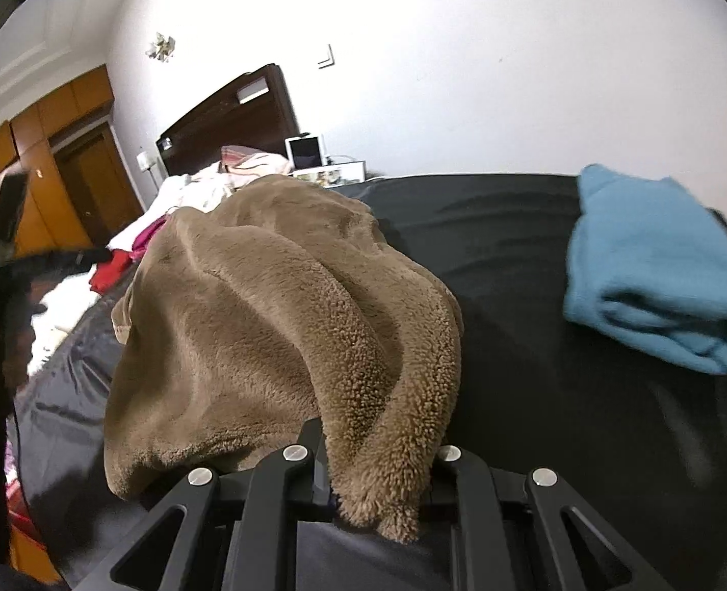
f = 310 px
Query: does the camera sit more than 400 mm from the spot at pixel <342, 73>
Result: Yes.
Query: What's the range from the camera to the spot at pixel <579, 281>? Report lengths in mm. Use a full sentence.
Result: From the viewpoint of this photo, the spot at pixel <579, 281> is 201 mm away.
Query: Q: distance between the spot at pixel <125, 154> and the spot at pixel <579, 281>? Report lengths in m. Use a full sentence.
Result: As the crow flies, the spot at pixel <125, 154> to the spot at pixel <579, 281> is 4.43 m.
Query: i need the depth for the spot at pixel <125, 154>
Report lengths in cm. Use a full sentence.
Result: Along the camera's viewing axis, the spot at pixel <125, 154> is 279 cm out.
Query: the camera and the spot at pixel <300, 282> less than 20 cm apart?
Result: Yes.
